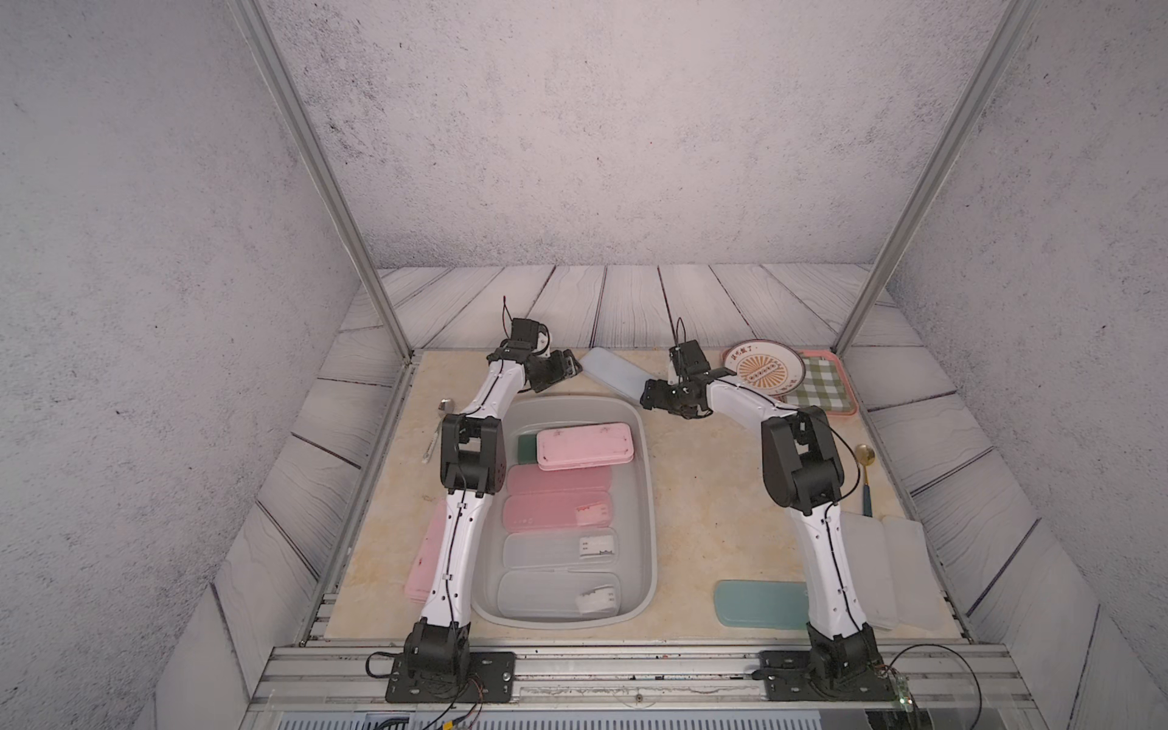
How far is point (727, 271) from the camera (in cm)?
109.5
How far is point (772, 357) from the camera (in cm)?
119.2
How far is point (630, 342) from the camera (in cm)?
125.5
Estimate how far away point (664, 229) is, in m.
1.011
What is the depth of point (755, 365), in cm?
118.5
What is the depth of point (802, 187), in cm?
93.8
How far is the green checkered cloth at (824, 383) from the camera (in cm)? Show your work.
Physical size ≈ 10.8 cm
Edge pixels: (802, 383), (847, 383)
Size in pixels = 847 − 802 = 45 px
Focal length ≈ 460 px
Distance = focal length × physical size / size in pixels = 460 × 10.8 / 45 = 110.4 cm
